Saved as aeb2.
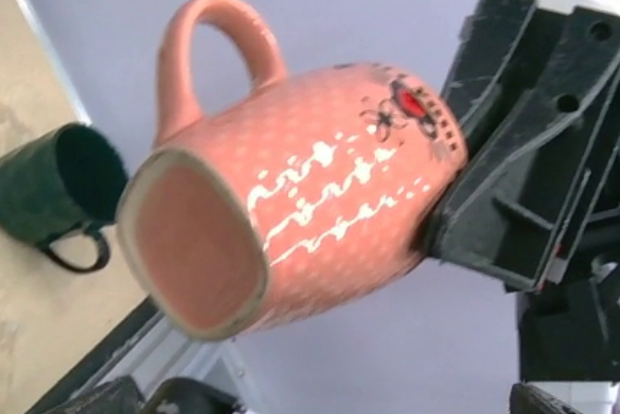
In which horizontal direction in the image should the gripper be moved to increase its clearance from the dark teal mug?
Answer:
right
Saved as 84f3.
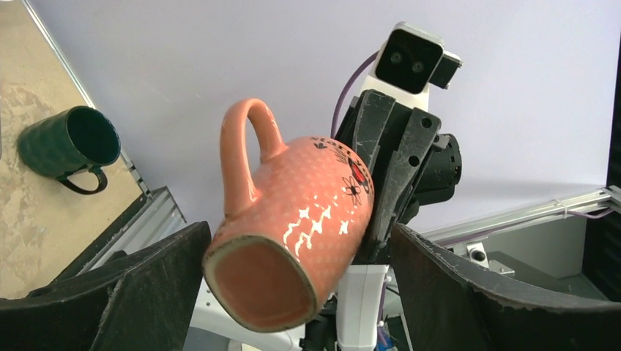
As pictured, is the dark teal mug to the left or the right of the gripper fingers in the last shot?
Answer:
left
